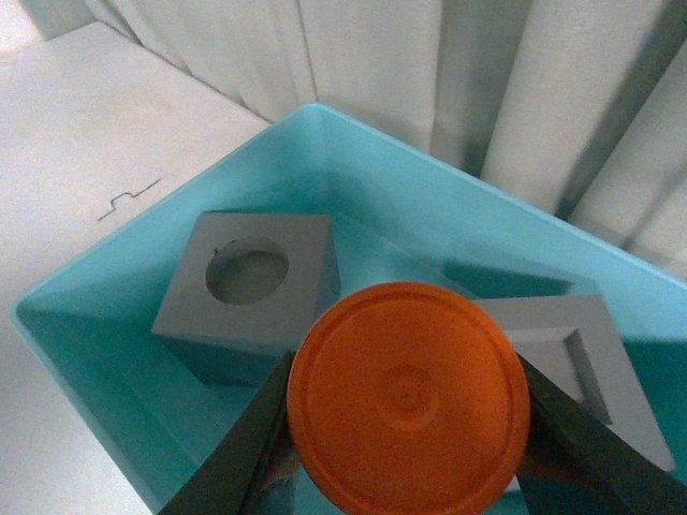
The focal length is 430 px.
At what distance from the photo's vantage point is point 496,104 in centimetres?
26.7

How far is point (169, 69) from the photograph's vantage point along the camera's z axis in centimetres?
54.0

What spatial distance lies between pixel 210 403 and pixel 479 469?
9.93 inches

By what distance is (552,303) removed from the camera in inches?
9.85

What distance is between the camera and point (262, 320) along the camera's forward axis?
25.5cm

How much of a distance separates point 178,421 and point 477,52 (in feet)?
0.99

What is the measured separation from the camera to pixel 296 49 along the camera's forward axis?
13.83 inches

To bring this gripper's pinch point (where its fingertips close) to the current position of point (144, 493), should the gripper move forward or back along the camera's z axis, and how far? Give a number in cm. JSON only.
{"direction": "forward", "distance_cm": 7.3}

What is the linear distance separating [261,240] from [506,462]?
23.9 cm

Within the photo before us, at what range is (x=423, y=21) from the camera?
258mm

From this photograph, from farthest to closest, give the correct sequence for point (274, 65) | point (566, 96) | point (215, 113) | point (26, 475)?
1. point (215, 113)
2. point (274, 65)
3. point (26, 475)
4. point (566, 96)

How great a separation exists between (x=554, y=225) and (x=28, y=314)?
0.30 metres

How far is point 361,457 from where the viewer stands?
0.07 m

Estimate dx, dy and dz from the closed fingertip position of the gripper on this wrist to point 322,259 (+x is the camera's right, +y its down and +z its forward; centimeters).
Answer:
(-2.2, -2.5, 18.2)

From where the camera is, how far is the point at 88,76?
539mm

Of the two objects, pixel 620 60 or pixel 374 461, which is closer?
pixel 374 461

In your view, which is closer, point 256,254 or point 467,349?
point 467,349

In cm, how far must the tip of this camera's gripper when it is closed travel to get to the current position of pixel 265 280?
18.9

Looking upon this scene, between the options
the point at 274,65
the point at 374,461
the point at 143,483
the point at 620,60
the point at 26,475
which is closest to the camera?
the point at 374,461

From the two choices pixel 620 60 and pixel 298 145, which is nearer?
pixel 620 60

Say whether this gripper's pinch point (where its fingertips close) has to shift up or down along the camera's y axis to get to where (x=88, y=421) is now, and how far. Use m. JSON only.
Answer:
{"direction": "down", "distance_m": 0.049}

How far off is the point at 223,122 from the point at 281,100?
0.270 feet

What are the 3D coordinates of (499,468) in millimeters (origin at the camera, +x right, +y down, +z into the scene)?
(26, 34, 71)

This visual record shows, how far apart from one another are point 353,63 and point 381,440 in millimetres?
296

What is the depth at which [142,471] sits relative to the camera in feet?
0.60

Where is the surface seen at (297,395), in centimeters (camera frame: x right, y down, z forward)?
(-0.8, 2.4, 7.6)

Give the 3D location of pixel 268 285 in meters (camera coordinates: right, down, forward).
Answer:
(-0.049, 0.015, 0.277)
